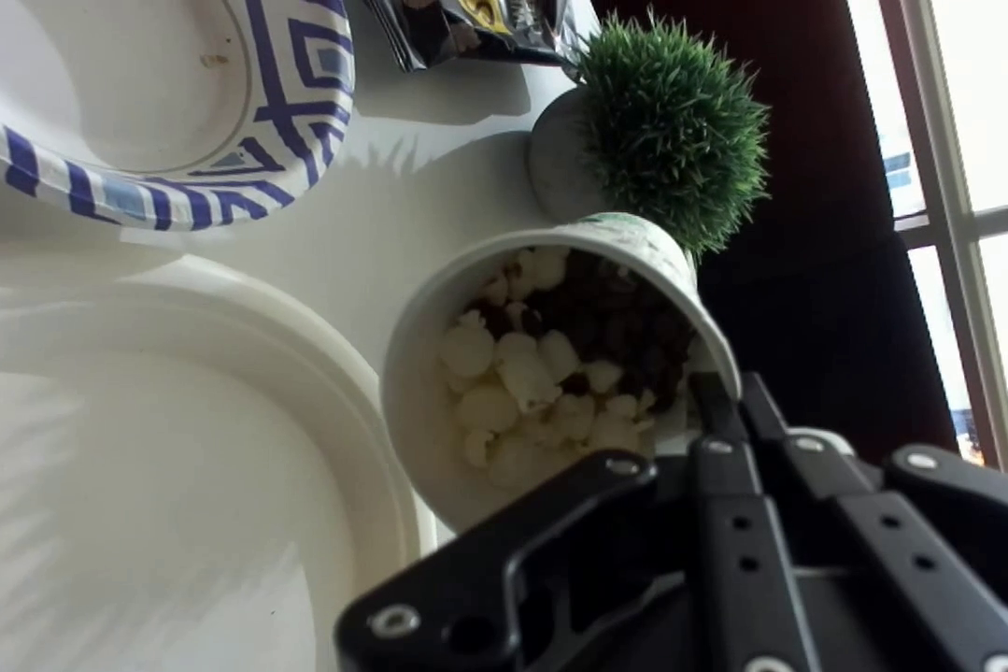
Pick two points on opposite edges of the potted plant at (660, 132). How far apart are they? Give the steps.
Physical size ≈ 11.9 cm
Edge pixels: (553, 103), (763, 160)
Size in pixels = √((763 - 553)² + (160 - 103)²) = 218 px
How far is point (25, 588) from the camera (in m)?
0.19
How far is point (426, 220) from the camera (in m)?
0.33
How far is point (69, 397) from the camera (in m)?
0.20
